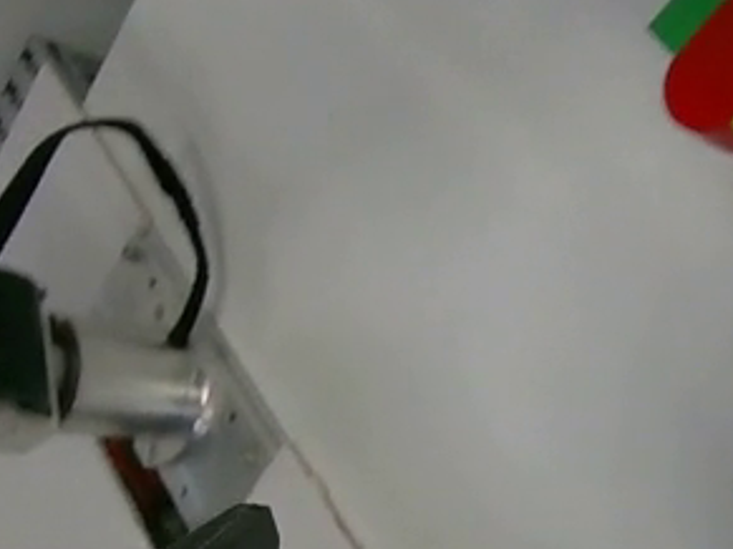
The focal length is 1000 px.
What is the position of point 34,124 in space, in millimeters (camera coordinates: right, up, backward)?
(-236, 106, -788)

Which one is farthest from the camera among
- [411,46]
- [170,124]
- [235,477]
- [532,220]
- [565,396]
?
[170,124]

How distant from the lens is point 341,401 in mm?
523

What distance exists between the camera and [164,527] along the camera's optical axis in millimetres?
609

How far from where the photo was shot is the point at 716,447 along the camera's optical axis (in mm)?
366

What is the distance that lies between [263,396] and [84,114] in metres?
0.290

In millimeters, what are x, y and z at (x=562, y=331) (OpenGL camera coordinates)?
(86, -25, -429)

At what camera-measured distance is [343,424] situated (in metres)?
0.519

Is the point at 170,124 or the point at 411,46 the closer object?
the point at 411,46

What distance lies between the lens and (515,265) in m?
0.454

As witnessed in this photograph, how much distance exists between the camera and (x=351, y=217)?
0.539 metres

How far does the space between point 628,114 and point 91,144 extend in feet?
1.404

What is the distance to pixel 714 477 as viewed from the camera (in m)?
0.365

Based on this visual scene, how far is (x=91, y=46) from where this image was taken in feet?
2.822

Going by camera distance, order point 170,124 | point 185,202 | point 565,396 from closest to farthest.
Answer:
point 565,396 → point 185,202 → point 170,124

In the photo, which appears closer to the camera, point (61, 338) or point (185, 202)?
point (61, 338)

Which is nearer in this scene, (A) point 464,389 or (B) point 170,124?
(A) point 464,389

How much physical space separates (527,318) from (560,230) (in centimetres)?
4.2

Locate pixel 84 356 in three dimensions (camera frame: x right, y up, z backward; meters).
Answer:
(-0.145, -0.045, -0.553)

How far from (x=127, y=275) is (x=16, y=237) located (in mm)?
155

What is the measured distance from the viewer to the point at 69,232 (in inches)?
28.81

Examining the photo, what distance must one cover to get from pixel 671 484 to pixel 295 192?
0.931 ft

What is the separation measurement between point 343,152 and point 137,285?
184 millimetres
